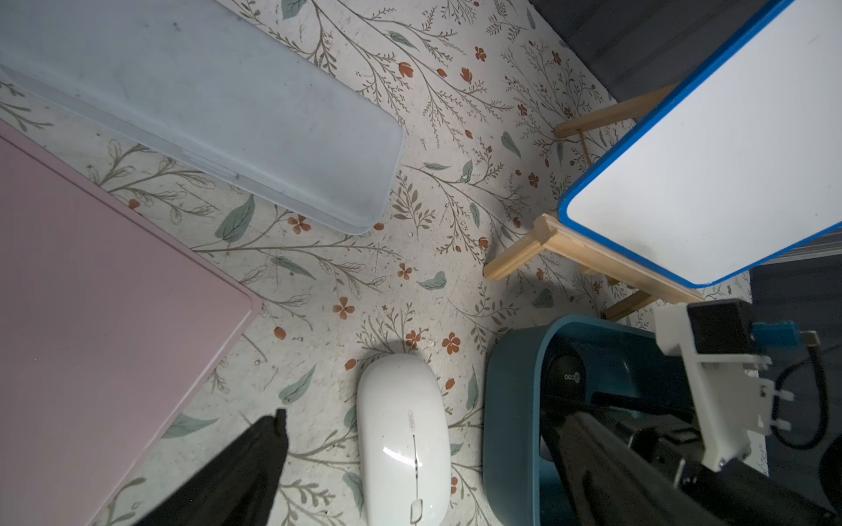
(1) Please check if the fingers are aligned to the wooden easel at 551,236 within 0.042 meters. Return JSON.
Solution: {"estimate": false}
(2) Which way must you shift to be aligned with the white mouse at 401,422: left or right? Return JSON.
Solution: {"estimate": "left"}
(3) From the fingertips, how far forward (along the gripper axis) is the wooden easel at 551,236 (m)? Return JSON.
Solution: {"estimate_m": 0.120}
